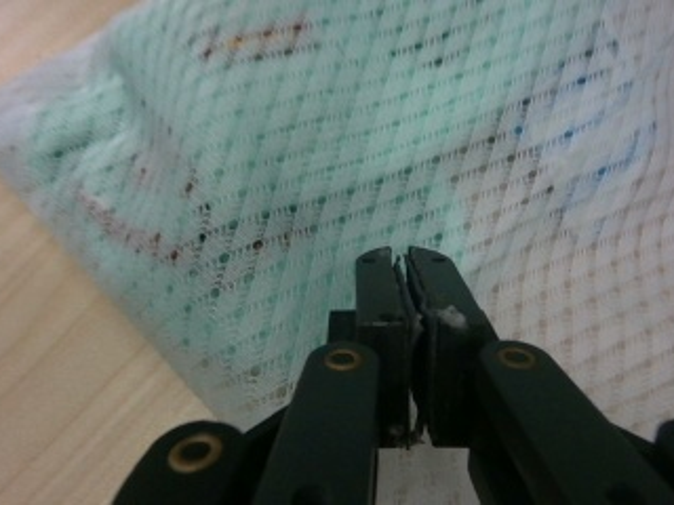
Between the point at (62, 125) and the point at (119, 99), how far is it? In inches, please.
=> 0.8 in.
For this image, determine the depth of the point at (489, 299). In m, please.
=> 0.135 m.
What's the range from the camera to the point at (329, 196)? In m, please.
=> 0.143 m.
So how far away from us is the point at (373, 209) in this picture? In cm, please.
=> 14.2 cm.
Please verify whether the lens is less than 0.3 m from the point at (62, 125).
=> Yes.
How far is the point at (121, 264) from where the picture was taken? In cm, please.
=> 14.9 cm.
